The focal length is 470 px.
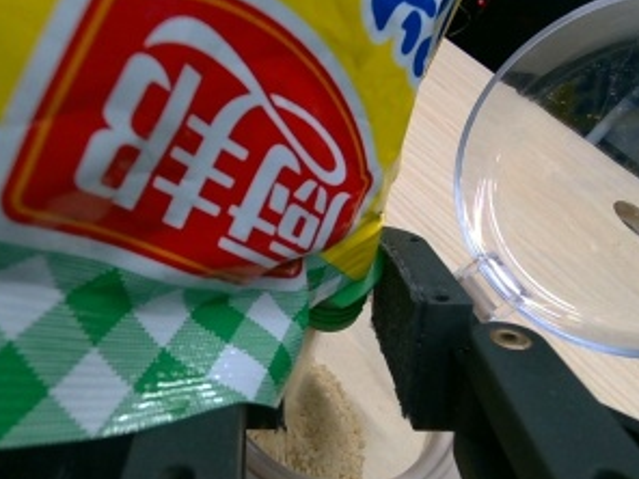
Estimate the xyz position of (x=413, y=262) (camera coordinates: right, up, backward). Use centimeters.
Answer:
(1.8, -0.4, -9.2)

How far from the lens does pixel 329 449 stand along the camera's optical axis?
19.1 cm

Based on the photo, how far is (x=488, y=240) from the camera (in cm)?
13.5

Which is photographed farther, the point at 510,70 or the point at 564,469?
the point at 510,70

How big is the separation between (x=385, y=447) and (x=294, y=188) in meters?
0.17

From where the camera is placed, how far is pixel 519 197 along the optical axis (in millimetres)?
136

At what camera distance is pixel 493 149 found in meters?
0.13

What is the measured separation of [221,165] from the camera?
68 mm

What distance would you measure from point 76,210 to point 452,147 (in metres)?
0.38

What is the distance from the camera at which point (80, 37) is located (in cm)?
4.9

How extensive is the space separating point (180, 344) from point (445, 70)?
50.7 centimetres

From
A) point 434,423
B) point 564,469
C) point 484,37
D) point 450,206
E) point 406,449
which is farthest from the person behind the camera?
point 484,37

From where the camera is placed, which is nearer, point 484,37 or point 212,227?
point 212,227

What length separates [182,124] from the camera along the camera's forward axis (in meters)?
0.06

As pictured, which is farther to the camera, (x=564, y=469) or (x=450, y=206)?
(x=450, y=206)

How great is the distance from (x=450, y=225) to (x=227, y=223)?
27.5 centimetres

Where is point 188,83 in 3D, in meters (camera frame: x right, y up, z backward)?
(-0.017, 0.020, -0.060)

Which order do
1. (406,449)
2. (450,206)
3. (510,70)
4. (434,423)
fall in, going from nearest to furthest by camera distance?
(434,423)
(510,70)
(406,449)
(450,206)

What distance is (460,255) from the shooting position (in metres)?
0.31

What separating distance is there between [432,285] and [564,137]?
0.08 metres

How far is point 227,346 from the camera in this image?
62 millimetres

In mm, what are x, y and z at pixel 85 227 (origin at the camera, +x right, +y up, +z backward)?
(-25, 1, -49)

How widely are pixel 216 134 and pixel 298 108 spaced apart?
14mm
